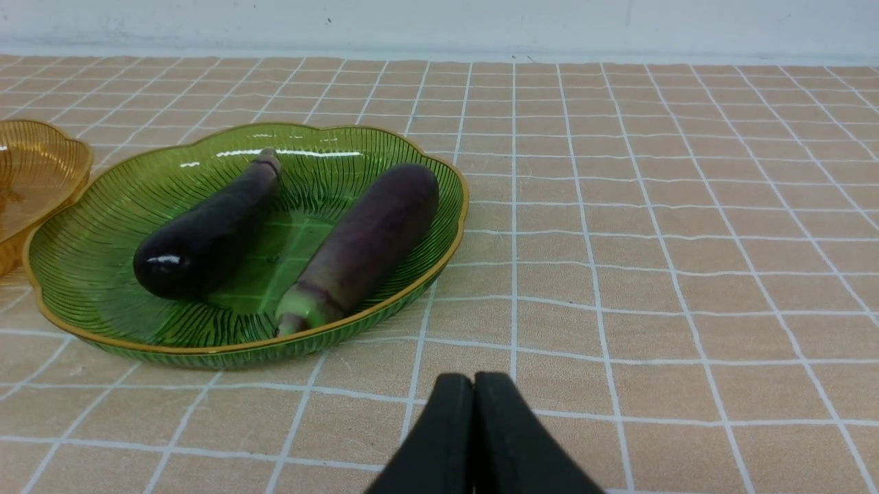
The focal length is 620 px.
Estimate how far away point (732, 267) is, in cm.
39.6
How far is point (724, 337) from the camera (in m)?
0.342
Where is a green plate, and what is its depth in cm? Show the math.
Location: (211, 335)
Edge pixels: (38, 302), (467, 188)
Size in pixels = sqrt((467 - 38)^2 + (302 - 188)^2) = 444 px
Real size: about 24.1 cm
Depth = focal length * real size / size in pixels = 620 * 24.1 / 444 = 33.7 cm
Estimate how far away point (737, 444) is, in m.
0.283
